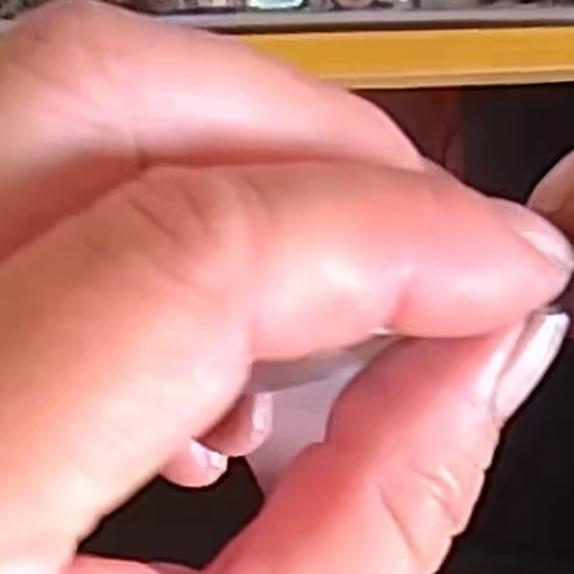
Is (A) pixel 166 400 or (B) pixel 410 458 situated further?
(B) pixel 410 458

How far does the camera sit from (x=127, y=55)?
0.10 m

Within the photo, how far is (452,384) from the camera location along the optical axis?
117 mm

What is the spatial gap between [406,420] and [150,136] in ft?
0.13

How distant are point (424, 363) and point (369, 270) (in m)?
0.02

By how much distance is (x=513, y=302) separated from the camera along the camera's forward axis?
110 mm

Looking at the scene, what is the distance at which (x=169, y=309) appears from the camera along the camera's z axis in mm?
88

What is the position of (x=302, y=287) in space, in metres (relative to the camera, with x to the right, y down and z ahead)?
(0.001, 0.000, 0.095)

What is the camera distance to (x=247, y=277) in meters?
0.09

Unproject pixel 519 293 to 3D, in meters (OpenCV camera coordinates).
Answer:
(0.022, 0.001, 0.110)

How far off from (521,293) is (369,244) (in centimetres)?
1.9

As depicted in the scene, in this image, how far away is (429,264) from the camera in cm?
10.3

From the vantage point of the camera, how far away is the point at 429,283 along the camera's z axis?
0.338ft

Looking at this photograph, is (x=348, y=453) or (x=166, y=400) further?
(x=348, y=453)

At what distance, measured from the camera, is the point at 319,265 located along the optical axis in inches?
3.77

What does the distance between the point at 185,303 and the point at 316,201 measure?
1.6cm

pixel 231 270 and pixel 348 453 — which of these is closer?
pixel 231 270

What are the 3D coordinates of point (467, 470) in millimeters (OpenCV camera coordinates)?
(19, 19, 120)

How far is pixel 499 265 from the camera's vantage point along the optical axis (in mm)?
108
